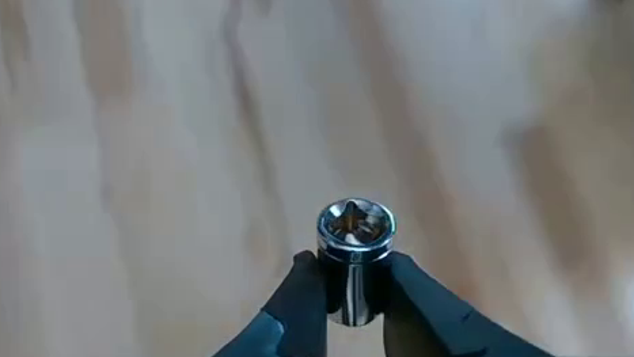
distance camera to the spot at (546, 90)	0.335 m.
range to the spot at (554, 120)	0.328 m.
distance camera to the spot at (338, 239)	0.096 m.
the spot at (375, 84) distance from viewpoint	0.308 m.
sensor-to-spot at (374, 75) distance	0.311 m.
